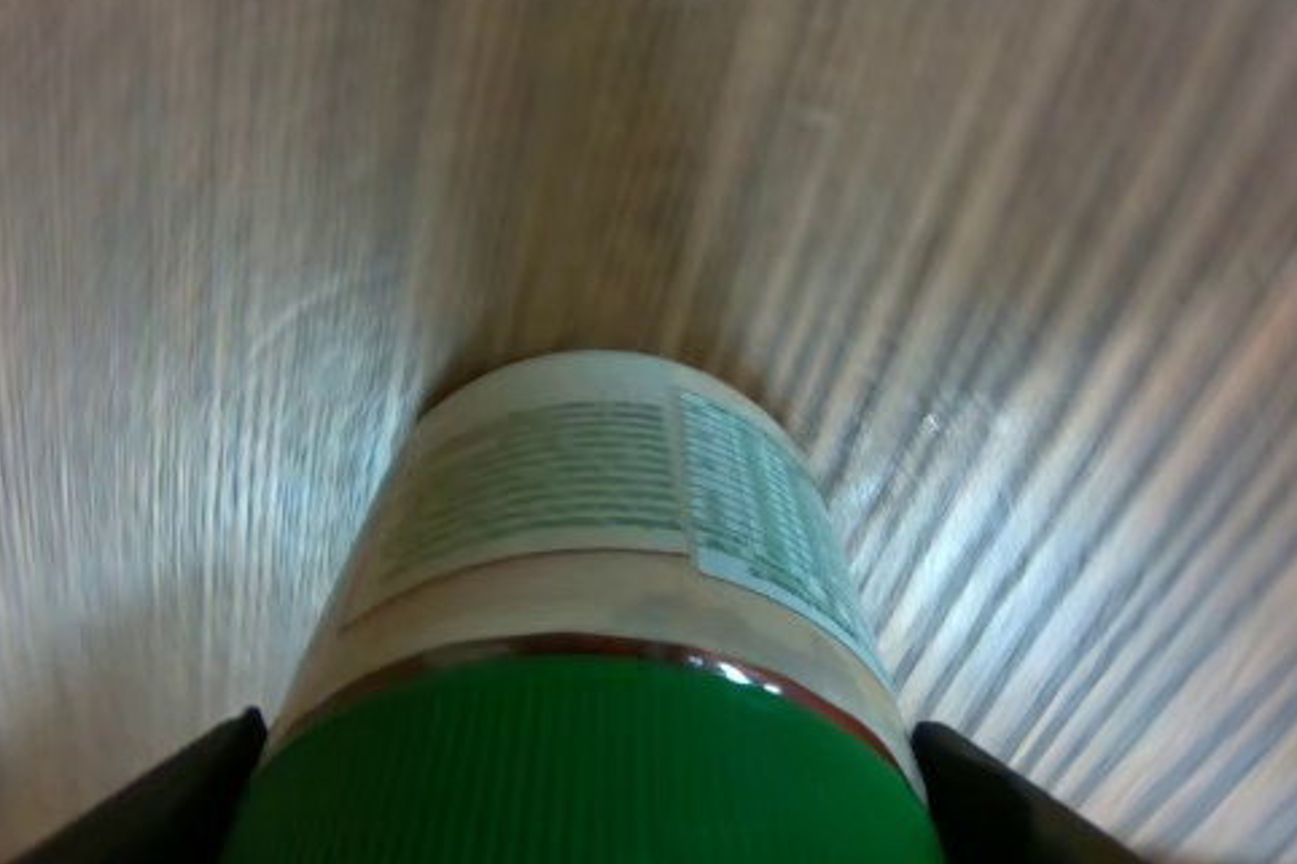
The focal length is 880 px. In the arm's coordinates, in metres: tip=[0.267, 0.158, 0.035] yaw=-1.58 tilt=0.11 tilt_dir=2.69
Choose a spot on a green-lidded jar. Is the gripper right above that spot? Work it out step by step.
Green-lidded jar: pixel (596, 536)
Spot straight below the gripper: (602, 510)
Gap right in the picture ~ 0.001 m
Gap up in the picture ~ 0.029 m, ignoring height (the point only appears below the landing spot because of the viewpoint)
Picture right, in the arm's axes = (cos(yaw), sin(yaw)) = (cos(-1.58), sin(-1.58)) = (-0.009, -1.000)
Picture up, in the arm's axes = (-sin(yaw), cos(yaw)) = (1.000, -0.009)
Move = gap right * picture right + gap up * picture up = 0.001 * (-0.009, -1.000) + 0.029 * (1.000, -0.009) = (0.029, -0.001) m
Target = tip + move = (0.267, 0.158) + (0.029, -0.001) = (0.296, 0.157) m
Length of the move = sqrt(0.029**2 + (-0.001)**2) = 0.029 m
Lined up (within 0.02 m)? 0.029 >= 0.02, so no
